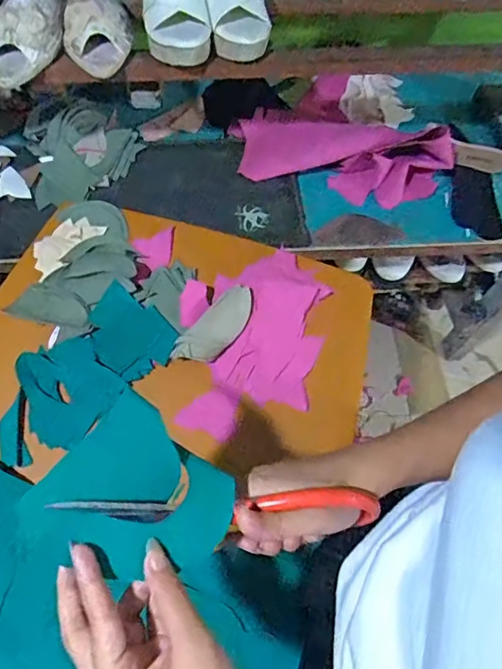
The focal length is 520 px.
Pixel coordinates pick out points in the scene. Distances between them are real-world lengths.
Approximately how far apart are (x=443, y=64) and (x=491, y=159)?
28.0cm

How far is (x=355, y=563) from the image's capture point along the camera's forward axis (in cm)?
36.9

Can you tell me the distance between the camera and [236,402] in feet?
2.013

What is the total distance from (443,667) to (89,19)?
73.1 cm

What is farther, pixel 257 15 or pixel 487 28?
pixel 487 28

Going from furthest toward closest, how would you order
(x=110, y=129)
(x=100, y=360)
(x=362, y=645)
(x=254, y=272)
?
(x=110, y=129) > (x=254, y=272) > (x=100, y=360) > (x=362, y=645)

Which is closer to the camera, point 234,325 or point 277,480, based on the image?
point 277,480

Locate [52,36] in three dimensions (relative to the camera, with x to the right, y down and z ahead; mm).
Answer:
(-270, -405, 651)

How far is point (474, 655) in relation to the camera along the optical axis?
23.1 cm

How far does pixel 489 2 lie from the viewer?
85.0 cm

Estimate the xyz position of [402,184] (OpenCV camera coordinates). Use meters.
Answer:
(0.275, -0.277, 0.945)

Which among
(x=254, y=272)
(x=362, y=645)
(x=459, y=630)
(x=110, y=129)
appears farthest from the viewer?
(x=110, y=129)

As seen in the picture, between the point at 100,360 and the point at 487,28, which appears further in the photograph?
the point at 487,28

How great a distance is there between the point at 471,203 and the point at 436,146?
14.4cm

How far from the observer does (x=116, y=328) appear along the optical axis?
64.0cm

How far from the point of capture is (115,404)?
23.99 inches

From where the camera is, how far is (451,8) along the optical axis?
2.749ft

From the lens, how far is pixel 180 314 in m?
0.648

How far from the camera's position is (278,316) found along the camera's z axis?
0.666m

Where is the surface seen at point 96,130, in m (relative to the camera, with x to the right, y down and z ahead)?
(-0.287, -0.378, 0.907)

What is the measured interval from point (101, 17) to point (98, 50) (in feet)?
0.134

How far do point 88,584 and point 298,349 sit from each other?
413mm

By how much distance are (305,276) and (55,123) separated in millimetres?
533
